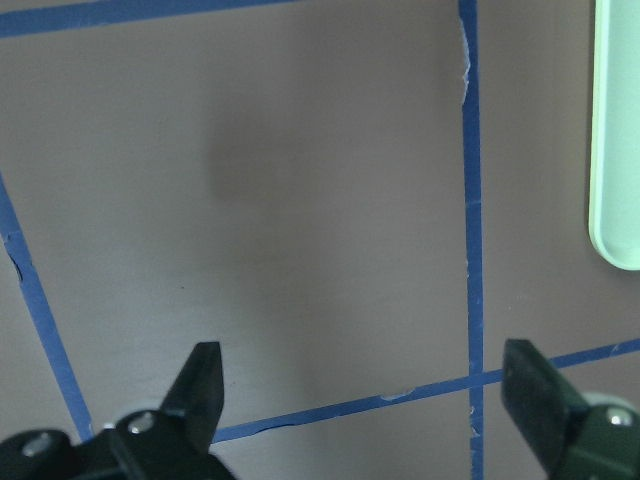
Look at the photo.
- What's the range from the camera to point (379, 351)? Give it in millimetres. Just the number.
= 288
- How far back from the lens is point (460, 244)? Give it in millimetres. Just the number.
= 273
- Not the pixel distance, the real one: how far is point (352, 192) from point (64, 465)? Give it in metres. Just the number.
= 0.187
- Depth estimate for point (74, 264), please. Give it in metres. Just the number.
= 0.242
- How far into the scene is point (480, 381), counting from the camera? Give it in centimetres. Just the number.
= 30.7
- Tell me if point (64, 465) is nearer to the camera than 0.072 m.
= nope
